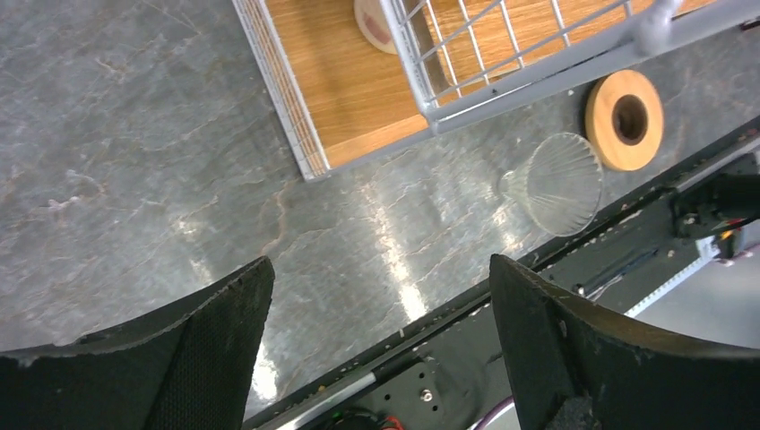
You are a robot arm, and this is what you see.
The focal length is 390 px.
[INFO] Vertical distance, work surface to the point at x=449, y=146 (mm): 0
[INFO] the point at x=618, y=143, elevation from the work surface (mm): 26
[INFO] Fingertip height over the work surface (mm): 214
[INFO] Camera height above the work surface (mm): 353
